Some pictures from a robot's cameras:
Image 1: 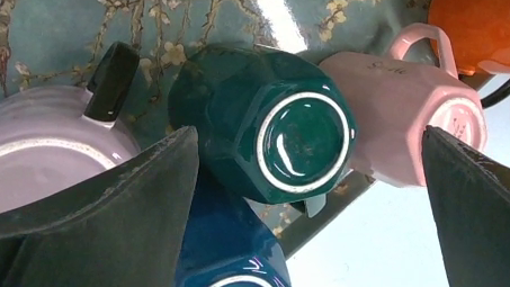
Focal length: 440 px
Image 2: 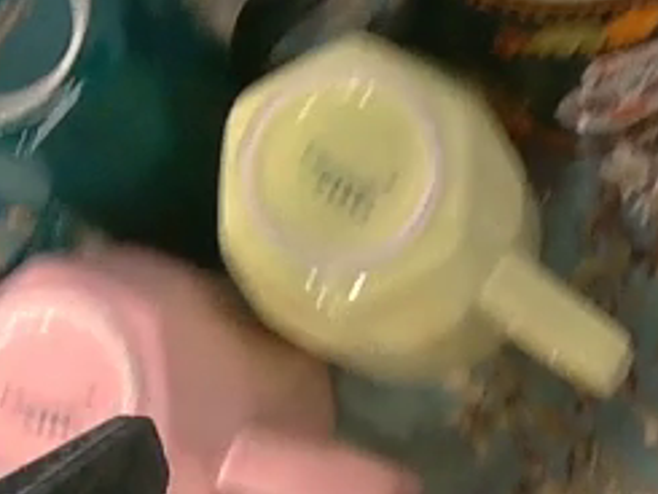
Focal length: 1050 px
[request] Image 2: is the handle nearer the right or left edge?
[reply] right
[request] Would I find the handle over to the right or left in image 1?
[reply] left
